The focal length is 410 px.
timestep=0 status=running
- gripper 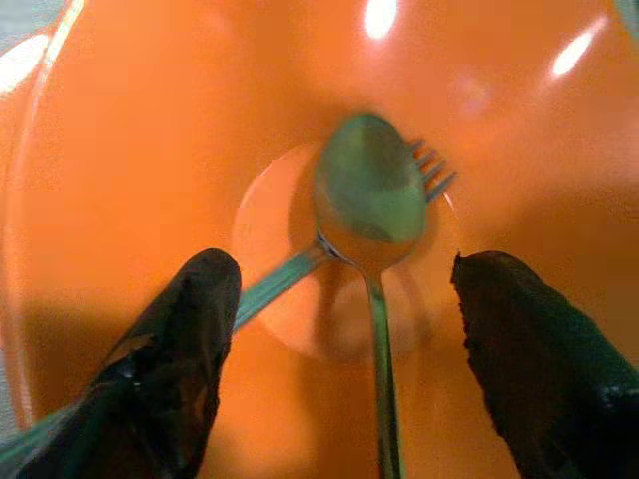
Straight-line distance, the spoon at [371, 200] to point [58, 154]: 90 mm.
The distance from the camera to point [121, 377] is 60 mm.
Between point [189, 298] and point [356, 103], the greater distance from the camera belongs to point [356, 103].
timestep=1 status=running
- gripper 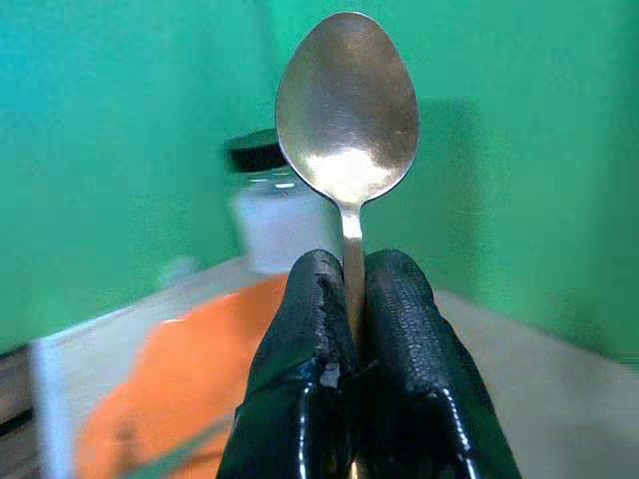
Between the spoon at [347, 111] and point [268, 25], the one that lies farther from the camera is point [268, 25].
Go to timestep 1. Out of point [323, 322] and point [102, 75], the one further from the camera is point [102, 75].
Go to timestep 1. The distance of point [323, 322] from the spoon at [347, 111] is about 71 mm.
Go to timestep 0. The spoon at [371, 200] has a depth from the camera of 137 mm.
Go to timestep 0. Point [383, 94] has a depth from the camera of 156 mm.
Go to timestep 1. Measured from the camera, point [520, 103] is 241 mm away.
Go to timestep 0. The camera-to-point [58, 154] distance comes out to 95 mm.
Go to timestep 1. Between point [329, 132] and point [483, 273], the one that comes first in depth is point [329, 132].
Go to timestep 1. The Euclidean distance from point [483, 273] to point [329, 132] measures 239 mm.
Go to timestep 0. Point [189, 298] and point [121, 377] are 19 mm apart.
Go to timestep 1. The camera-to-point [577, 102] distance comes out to 217 mm.
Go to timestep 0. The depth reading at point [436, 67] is 152 mm.
